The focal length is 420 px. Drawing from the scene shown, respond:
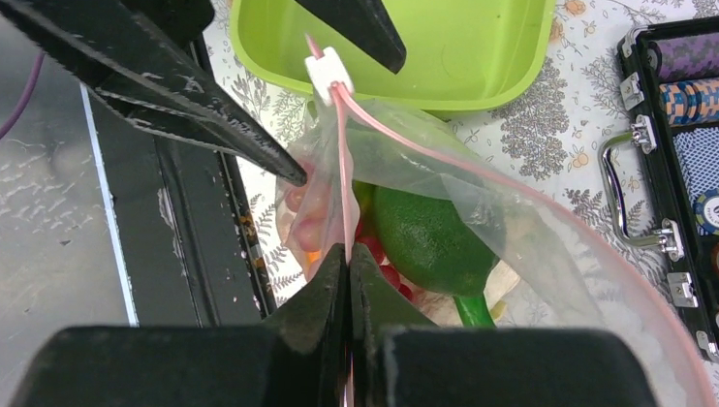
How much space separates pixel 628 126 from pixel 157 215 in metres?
0.476

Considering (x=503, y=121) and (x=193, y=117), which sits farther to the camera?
(x=503, y=121)

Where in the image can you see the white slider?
(329,73)

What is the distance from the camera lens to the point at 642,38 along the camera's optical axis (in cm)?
38.8

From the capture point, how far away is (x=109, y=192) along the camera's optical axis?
0.430 metres

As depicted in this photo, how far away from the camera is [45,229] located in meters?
0.428

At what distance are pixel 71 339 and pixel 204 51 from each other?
0.483 m

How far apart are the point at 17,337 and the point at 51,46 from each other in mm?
422

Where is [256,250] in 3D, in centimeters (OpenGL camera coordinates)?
(-10.2, -4.6, -41.2)

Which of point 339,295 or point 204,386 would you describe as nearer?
point 204,386

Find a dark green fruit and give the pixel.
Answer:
(431, 238)

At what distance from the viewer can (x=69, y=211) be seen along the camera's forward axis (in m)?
0.430

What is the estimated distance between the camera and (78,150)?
0.442 m

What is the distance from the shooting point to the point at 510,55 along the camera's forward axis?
406mm

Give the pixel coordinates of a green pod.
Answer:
(474, 312)

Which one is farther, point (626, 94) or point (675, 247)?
point (626, 94)

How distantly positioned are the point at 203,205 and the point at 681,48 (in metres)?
0.467

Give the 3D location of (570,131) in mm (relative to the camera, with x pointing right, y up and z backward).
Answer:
(206, 71, -412)

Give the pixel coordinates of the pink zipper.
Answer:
(344, 166)

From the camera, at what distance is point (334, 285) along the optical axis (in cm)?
10.2

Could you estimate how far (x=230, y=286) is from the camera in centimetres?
40.6
